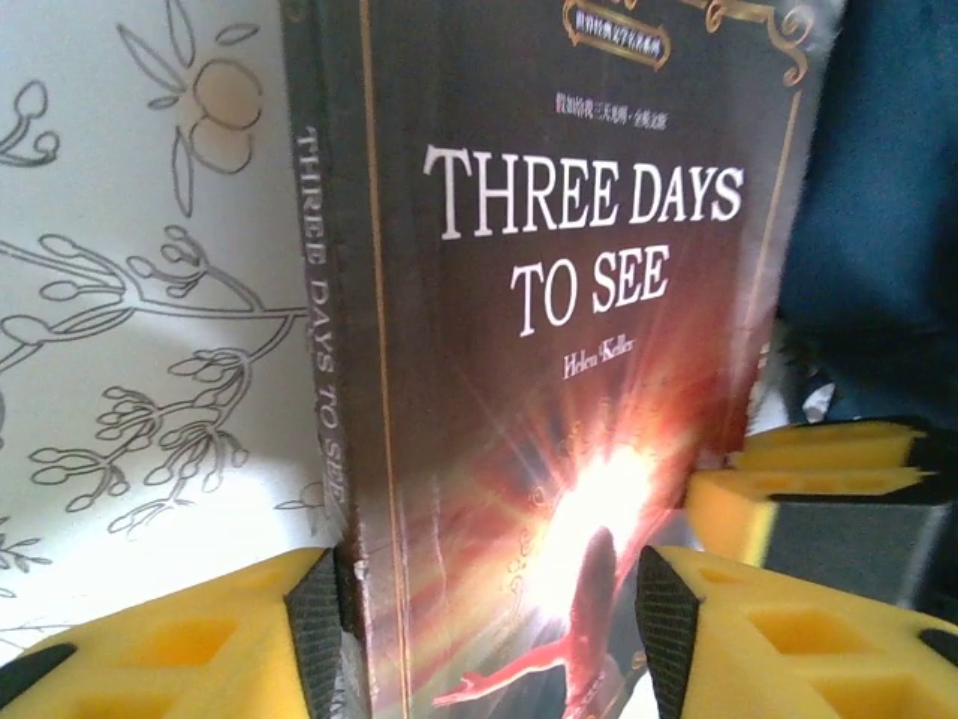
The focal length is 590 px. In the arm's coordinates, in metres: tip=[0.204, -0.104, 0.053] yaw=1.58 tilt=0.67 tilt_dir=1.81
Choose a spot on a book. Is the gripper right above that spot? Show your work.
Book: pixel (550, 187)
Spot straight below the gripper: (460, 545)
Offset right in the picture ≈ 0.023 m
Offset up in the picture ≈ 0.059 m
Picture right, in the arm's axes = (cos(yaw), sin(yaw)) = (cos(1.58), sin(1.58)) = (-0.009, 1.000)
Picture up, in the arm's axes = (-sin(yaw), cos(yaw)) = (-1.000, -0.009)
Move = offset right × picture right + offset up × picture up = 0.023 × (-0.009, 1.000) + 0.059 × (-1.000, -0.009) = (-0.059, 0.022) m
Target = tip + move = (0.204, -0.104) + (-0.059, 0.022) = (0.145, -0.082) m
Distance to move = √((-0.059)² + 0.022²) = 0.063 m
Lined up (within 0.02 m)? 0.063 ≥ 0.02, so no
